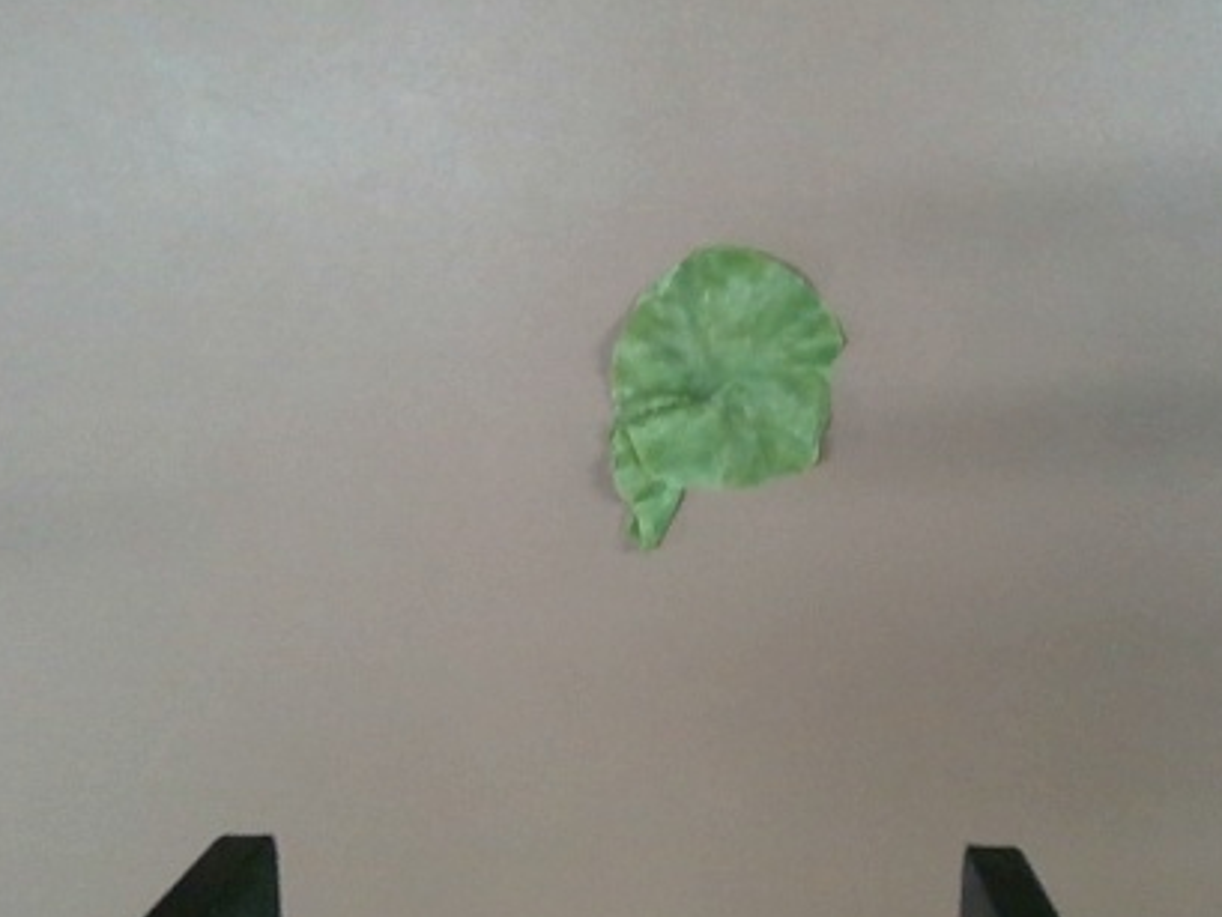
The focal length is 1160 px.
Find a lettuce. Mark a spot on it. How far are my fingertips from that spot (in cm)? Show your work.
Where the fingertips would meet: pixel (623, 904), depth ≈ 16.4 cm
Lettuce: pixel (721, 389), depth ≈ 54.3 cm
Ahead = object depth - fingertip depth = 54.3 - 16.4 = 37.9 cm
Right of the fingertips ≈ 2.2 cm
Down from the fingertips ≈ -9.8 cm
Straight-line distance = sqrt(ahead^2 + right^2 + down^2) = sqrt(37.9^2 + 2.2^2 + (-9.8)^2) = 39.2 cm
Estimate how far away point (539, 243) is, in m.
0.531
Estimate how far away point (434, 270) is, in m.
0.534
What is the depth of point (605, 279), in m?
0.536
